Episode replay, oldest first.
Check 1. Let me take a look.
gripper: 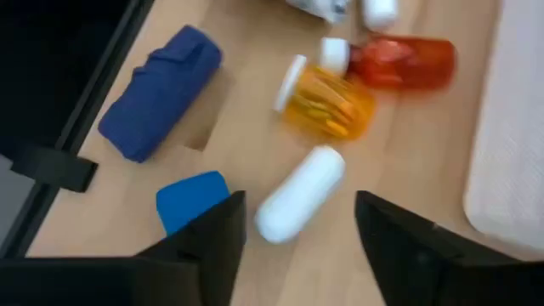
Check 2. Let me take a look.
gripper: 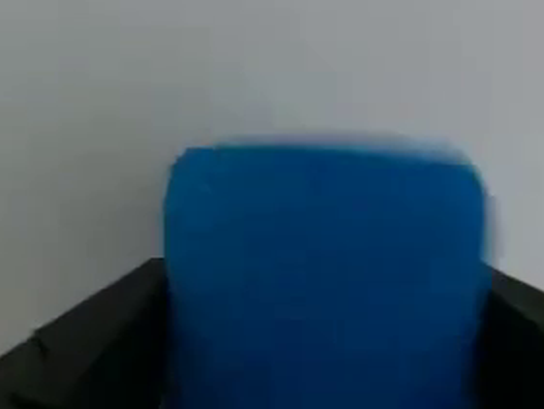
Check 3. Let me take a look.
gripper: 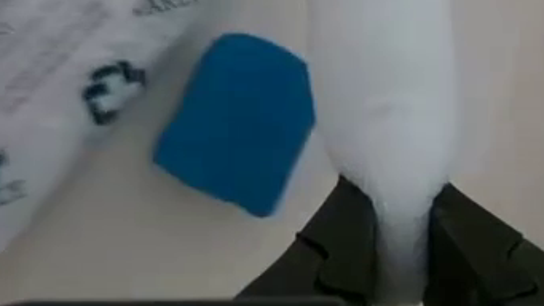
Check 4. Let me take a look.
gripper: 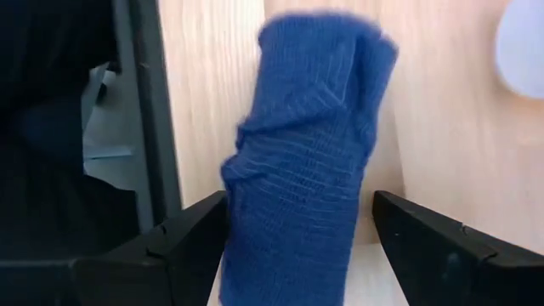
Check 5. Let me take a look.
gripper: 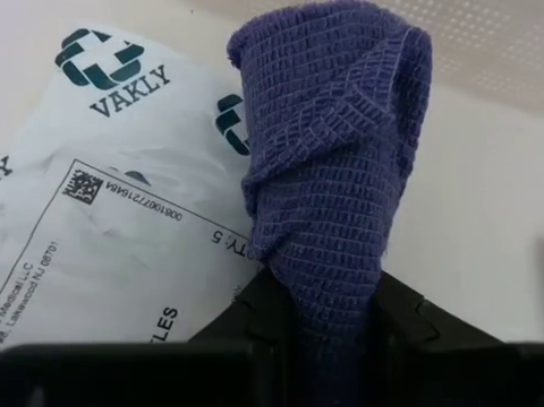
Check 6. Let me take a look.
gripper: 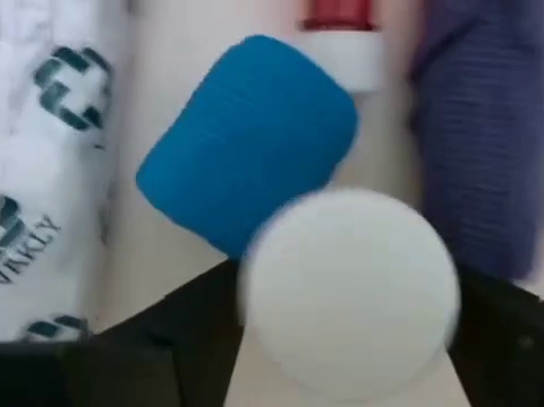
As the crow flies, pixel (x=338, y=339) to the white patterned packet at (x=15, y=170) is 9.2 centimetres.
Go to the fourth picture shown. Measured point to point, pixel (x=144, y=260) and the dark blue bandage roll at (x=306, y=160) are 4.8 centimetres apart.
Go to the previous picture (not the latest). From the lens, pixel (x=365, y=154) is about 7.7 centimetres away.
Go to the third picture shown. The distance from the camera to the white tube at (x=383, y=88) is 9.1 centimetres.
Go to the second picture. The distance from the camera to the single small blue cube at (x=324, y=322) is 8.4 centimetres.
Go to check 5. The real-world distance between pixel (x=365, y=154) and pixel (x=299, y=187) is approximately 1.5 centimetres.
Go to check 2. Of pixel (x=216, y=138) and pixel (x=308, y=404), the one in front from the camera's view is pixel (x=308, y=404).
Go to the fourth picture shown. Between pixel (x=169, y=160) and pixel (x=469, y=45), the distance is 12.5 centimetres.
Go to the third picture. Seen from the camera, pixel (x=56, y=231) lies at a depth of 20.4 centimetres.
